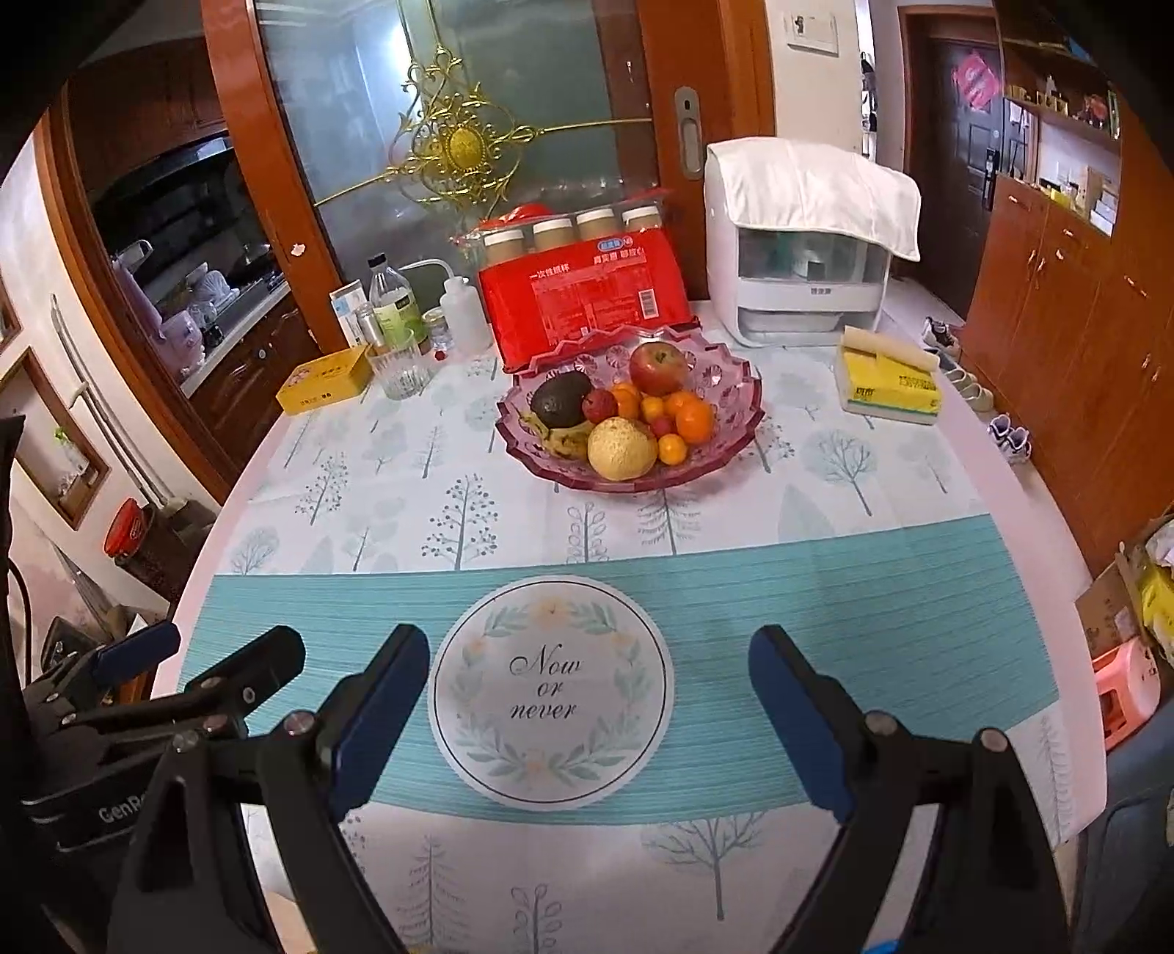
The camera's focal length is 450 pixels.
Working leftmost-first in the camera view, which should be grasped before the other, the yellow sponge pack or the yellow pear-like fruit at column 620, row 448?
The yellow pear-like fruit.
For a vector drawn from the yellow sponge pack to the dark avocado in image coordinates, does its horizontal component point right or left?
Left.
